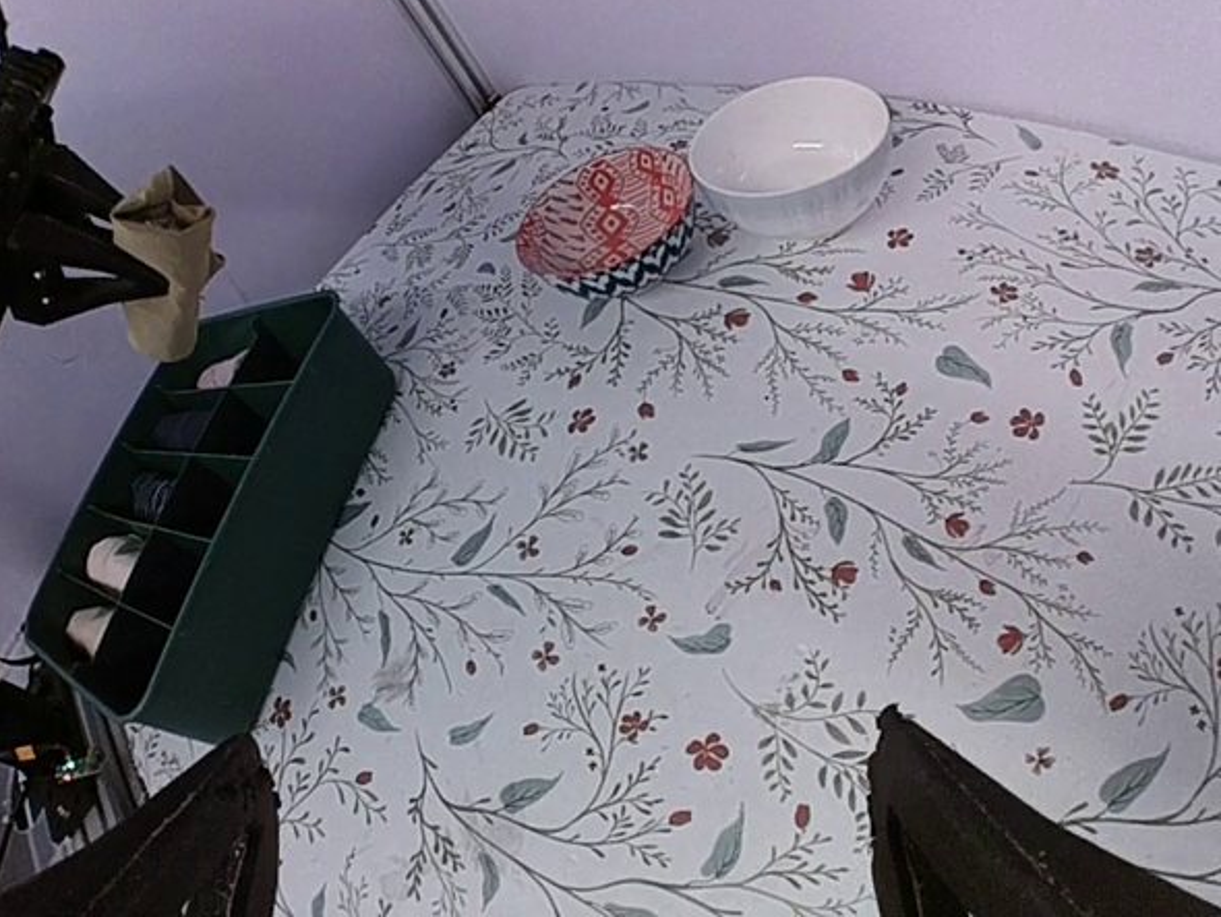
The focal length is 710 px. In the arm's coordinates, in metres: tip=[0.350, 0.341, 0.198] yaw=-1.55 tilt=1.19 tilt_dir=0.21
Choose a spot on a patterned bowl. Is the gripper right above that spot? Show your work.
Patterned bowl: at (607, 228)
Spot straight below the gripper: (794, 845)
Offset right in the image ≈ -0.043 m
Offset up in the image ≈ 0.377 m
Image right, in the arm's axes = (cos(yaw), sin(yaw)) = (cos(-1.55), sin(-1.55)) = (0.021, -1.000)
Image up, in the arm's axes = (-sin(yaw), cos(yaw)) = (1.000, 0.021)
Move = offset right · image right + offset up · image up = -0.043 · (0.021, -1.000) + 0.377 · (1.000, 0.021) = (0.376, 0.051) m
New position = tip + move = (0.350, 0.341) + (0.376, 0.051) = (0.726, 0.392) m
Length of the move = √(0.376² + 0.051²) = 0.379 m
Lined up (within 0.02 m)? 0.379 ≥ 0.02, so no
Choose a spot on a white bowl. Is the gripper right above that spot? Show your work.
White bowl: at (791, 160)
Spot straight below the gripper: (794, 845)
Offset right in the image ≈ 0.088 m
Offset up in the image ≈ 0.363 m
Image right, in the arm's axes = (cos(yaw), sin(yaw)) = (cos(-1.55), sin(-1.55)) = (0.021, -1.000)
Image up, in the arm's axes = (-sin(yaw), cos(yaw)) = (1.000, 0.021)
Move = offset right · image right + offset up · image up = 0.088 · (0.021, -1.000) + 0.363 · (1.000, 0.021) = (0.365, -0.080) m
New position = tip + move = (0.350, 0.341) + (0.365, -0.080) = (0.715, 0.261) m
Length of the move = √(0.365² + (-0.080)²) = 0.374 m
Lined up (within 0.02 m)? 0.374 ≥ 0.02, so no
